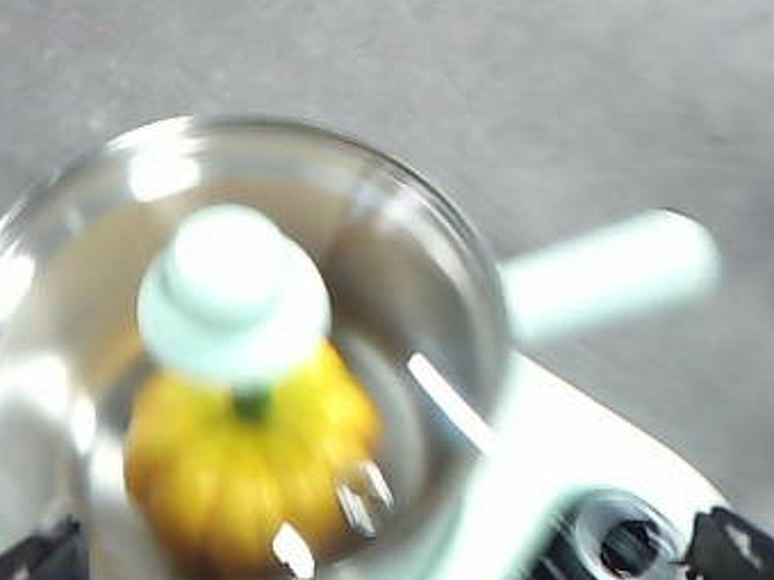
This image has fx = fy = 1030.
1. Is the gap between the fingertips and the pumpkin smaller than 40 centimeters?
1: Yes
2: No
1
